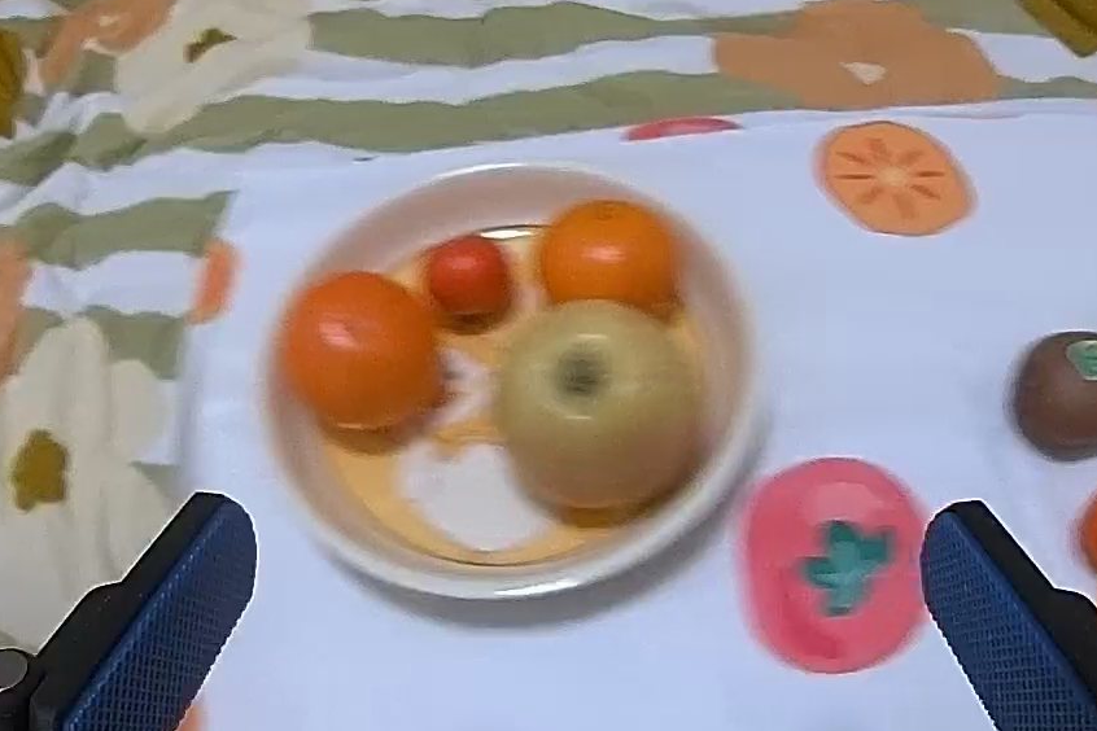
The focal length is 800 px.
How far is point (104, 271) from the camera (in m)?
0.65
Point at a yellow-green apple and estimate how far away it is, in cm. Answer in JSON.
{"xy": [598, 406], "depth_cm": 24.5}
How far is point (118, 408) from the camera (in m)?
0.55
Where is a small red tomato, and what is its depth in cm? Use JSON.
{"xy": [464, 276], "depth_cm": 31.7}
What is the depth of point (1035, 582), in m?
0.08
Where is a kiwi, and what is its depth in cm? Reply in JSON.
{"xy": [1075, 393], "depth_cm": 26.4}
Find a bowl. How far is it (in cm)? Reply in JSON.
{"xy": [734, 377], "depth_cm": 29.1}
